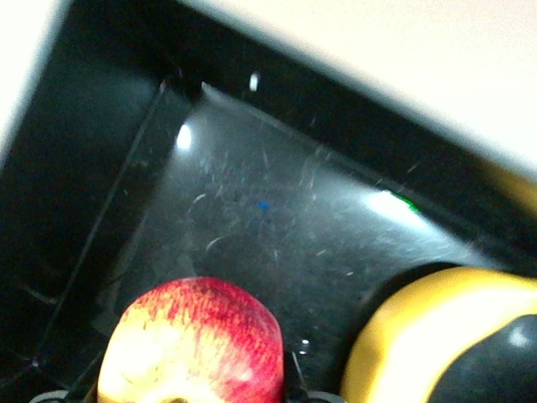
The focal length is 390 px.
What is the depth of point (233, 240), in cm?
23.5
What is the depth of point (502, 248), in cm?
21.3
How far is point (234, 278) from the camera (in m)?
0.238
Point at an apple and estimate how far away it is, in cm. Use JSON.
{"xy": [190, 379], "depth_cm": 12.1}
